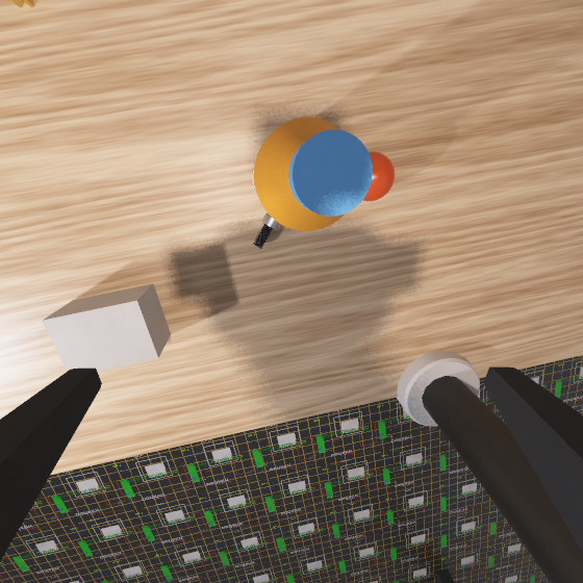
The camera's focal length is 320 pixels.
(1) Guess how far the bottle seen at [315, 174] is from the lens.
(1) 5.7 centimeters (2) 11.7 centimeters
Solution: (2)
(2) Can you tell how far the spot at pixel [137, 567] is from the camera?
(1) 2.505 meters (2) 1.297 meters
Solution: (2)
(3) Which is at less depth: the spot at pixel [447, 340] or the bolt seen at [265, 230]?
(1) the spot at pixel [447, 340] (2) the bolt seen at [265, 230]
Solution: (2)
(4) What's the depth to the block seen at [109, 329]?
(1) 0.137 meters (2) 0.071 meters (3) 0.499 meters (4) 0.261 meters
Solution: (4)
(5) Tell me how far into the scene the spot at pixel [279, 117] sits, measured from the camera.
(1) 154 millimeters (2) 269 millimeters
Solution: (2)
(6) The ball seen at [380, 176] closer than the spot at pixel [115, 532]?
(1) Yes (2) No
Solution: (1)
